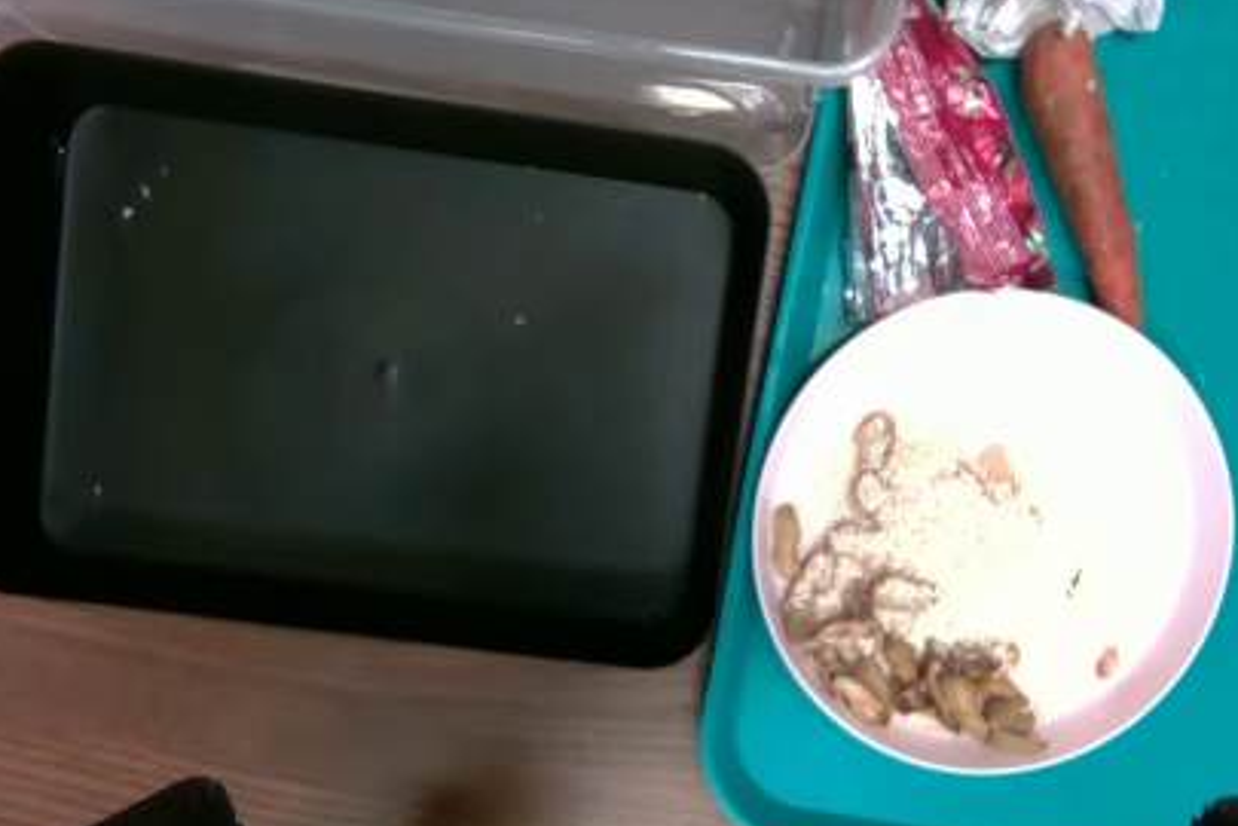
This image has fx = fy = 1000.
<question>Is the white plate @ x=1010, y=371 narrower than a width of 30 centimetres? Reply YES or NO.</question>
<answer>YES</answer>
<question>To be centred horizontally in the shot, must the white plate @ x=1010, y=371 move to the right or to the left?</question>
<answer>left</answer>
